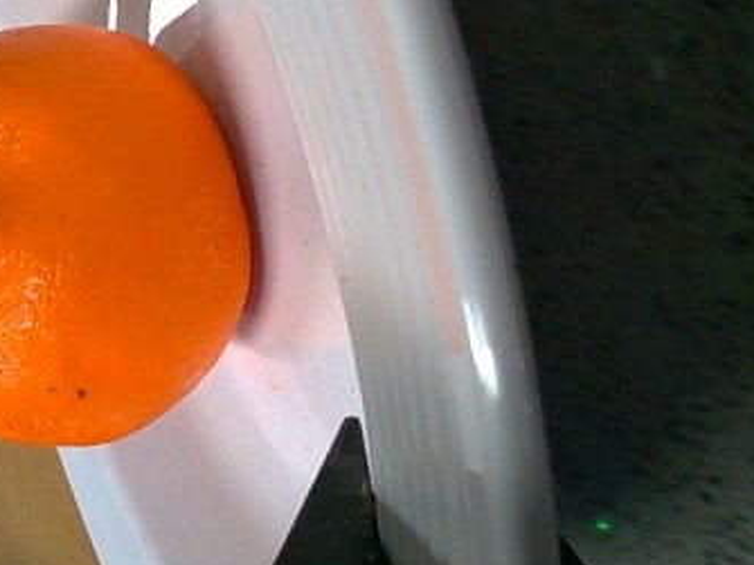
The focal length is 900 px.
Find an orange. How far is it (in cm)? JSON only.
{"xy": [55, 185], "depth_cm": 13.2}
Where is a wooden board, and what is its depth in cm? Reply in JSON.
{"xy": [1, 491], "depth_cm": 42.8}
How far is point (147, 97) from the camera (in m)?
0.143
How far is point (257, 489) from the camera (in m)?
0.180
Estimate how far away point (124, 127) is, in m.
0.139
